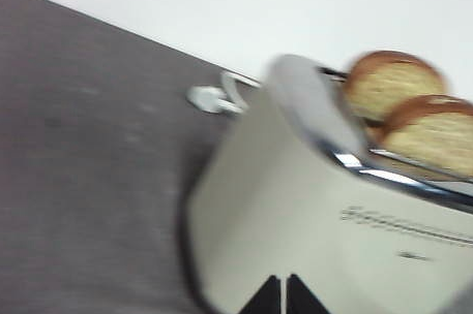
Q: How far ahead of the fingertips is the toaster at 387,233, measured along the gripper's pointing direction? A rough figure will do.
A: 7 inches
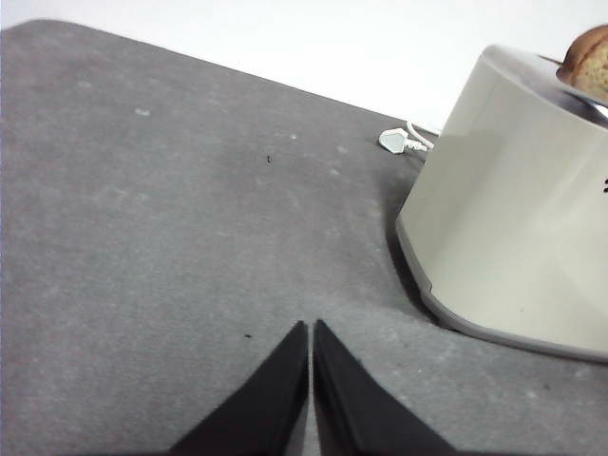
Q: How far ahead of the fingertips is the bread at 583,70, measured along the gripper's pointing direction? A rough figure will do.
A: 9 inches
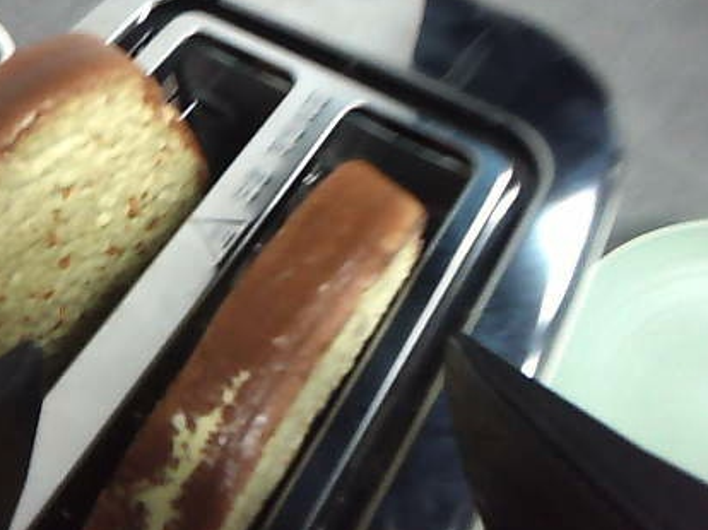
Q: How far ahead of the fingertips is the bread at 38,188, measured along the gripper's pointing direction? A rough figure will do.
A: 2 inches
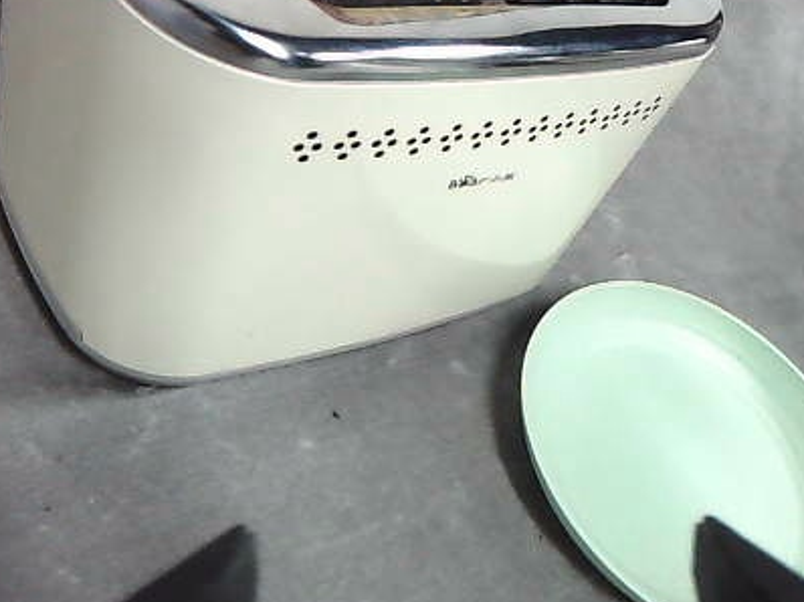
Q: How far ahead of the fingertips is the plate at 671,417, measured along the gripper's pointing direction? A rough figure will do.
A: 13 inches
